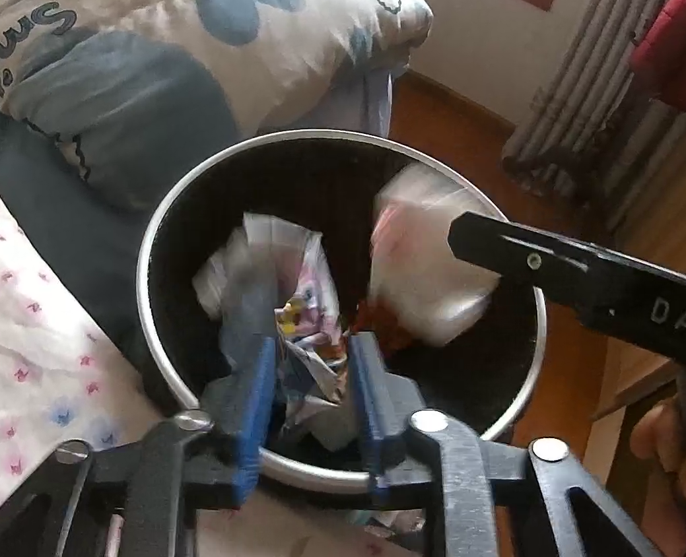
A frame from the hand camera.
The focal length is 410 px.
The scene depth at the spot at pixel column 218, row 189 is 218mm.
The scene depth at the spot at pixel column 601, row 22 is 868mm.
The scene depth at the spot at pixel column 433, row 150 is 1312mm.
The scene depth at the spot at pixel column 179, row 118 is 278mm.
